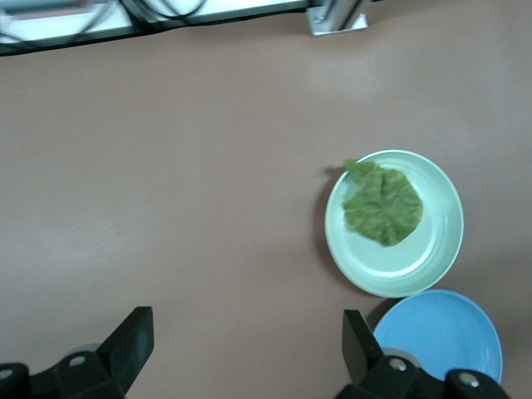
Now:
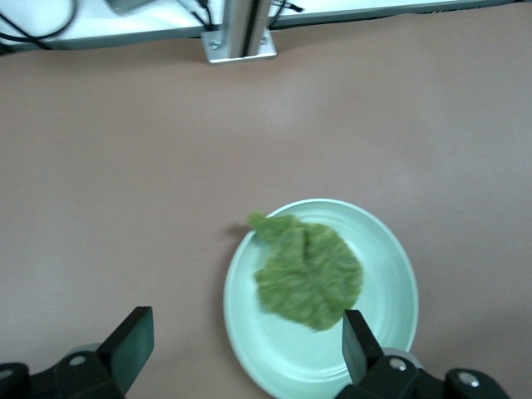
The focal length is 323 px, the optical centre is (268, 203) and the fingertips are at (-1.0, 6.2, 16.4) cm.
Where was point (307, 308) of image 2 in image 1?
[379, 230]
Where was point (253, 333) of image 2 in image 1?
[341, 244]
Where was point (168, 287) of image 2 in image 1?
[281, 209]
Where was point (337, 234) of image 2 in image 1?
[405, 178]
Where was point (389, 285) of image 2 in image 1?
[442, 218]
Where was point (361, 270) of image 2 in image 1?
[421, 206]
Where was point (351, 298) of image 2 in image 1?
[411, 226]
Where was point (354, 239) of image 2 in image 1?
[418, 182]
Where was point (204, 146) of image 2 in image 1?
[307, 105]
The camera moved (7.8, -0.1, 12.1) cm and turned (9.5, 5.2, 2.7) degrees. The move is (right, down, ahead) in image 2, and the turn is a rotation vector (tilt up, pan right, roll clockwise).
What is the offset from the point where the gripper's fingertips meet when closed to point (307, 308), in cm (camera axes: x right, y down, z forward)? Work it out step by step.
In image 1: (379, 230)
Lens distortion: small
Corrected for the turn = (379, 230) rotated by (-9.5, -5.2, -2.7) degrees = (352, 279)
Disparity in x = 352 − 307 = 45 px
Pixels from centre = 352 − 268 = 84 px
Depth = (focal length × move right − pixels from centre × move ahead) / disparity = (323 × 7.8 − 84 × 12.1) / 45 = (2519.4 − 1016.4) / 45 = 1503 / 45 = 33.4 cm
Right of the camera ≈ 4.0 cm
Down from the camera ≈ 11.0 cm
From the fingertips = (right, down, depth) − fingertips = (4.0, 11.0, 33.4) − (-1.0, 6.2, 16.4) = (5.0, 4.8, 17.0) cm
Between the fingers? no
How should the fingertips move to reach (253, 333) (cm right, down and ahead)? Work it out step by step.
In image 1: (341, 244)
Lens distortion: small
Corrected for the turn = (341, 244) rotated by (-9.5, -5.2, -2.7) degrees = (316, 296)
Disparity in x = 316 − 253 = 63 px
Pixels from centre = 316 − 268 = 48 px
Depth = (focal length × move right − pixels from centre × move ahead) / disparity = (323 × 7.8 − 48 × 12.1) / 63 = (2519.4 − 580.8) / 63 = 1938.6 / 63 = 30.8 cm
Right of the camera = (x − centre x) × depth / focal length = (253 − 268) × 30.8 / 323 = -1.4 cm
Down from the camera = (y − centre y) × depth / focal length = (333 − 203) × 30.8 / 323 = 12.4 cm
From the fingertips = (right, down, depth) − fingertips = (-1.4, 12.4, 30.8) − (-1.0, 6.2, 16.4) = (-0.4, 6.2, 14.4) cm
Between the fingers? no
